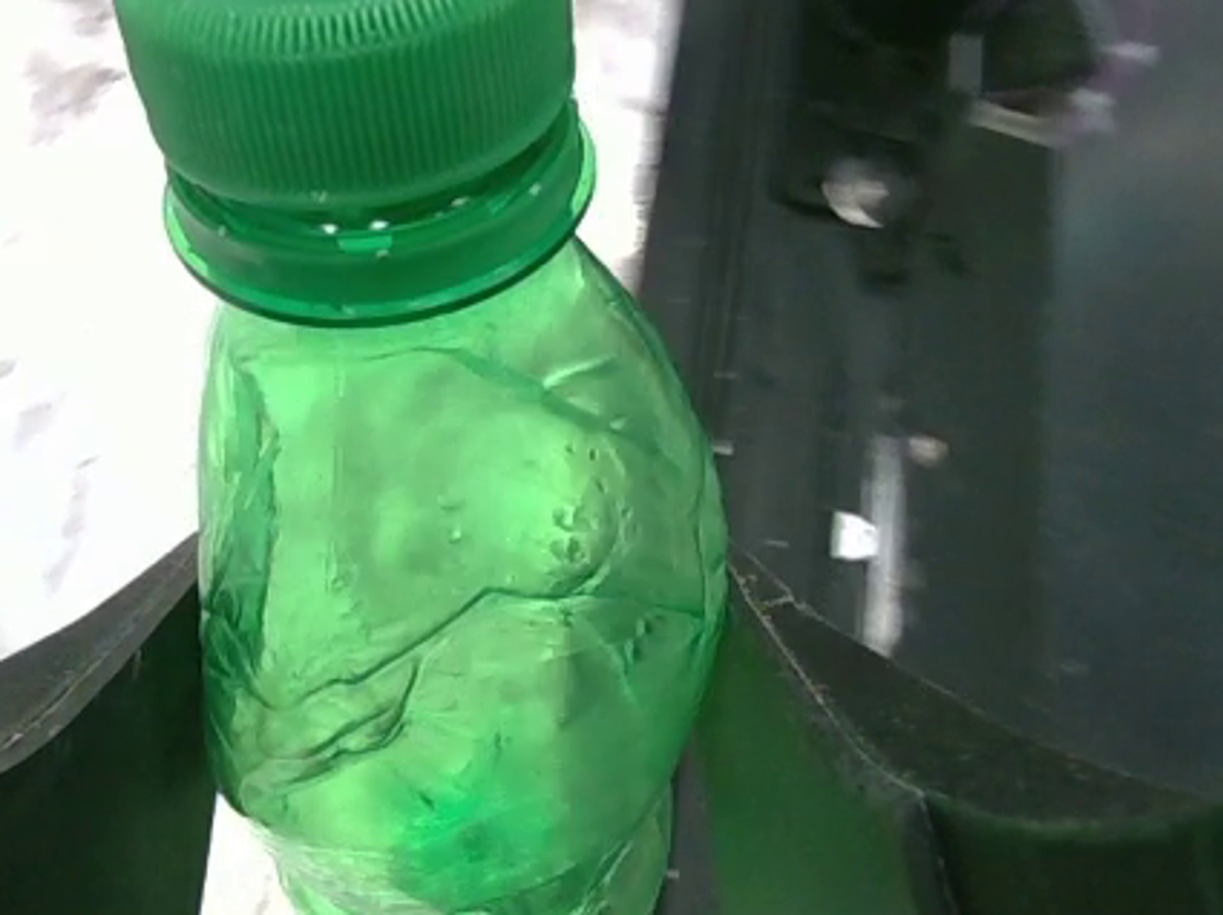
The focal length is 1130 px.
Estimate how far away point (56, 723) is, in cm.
8.7
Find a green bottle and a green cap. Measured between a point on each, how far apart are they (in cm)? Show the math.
Green bottle: at (464, 516), depth ≈ 9.5 cm
Green cap: at (343, 1), depth ≈ 6.3 cm
Offset in the image plane ≈ 3.2 cm
Depth offset = 9.5 − 6.3 = 3.2 cm
Total distance = √(offset in the image plane² + depth offset²) = √(3.2² + 3.2²) = 4.5 cm
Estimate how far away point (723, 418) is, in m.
0.39
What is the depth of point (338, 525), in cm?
9.6
